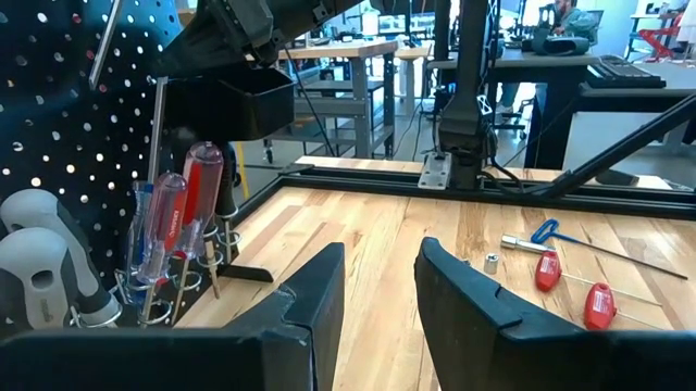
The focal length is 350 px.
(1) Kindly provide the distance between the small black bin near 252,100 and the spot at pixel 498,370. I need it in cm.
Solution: 27.8
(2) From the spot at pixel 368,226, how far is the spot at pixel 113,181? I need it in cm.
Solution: 36.6
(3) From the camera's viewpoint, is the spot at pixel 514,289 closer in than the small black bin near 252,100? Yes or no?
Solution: No
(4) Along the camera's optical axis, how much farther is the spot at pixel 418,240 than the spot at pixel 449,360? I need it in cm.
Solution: 45.1
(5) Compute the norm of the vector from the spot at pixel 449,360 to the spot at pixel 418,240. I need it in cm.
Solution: 45.8
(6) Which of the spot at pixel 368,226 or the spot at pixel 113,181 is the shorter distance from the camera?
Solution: spot at pixel 113,181
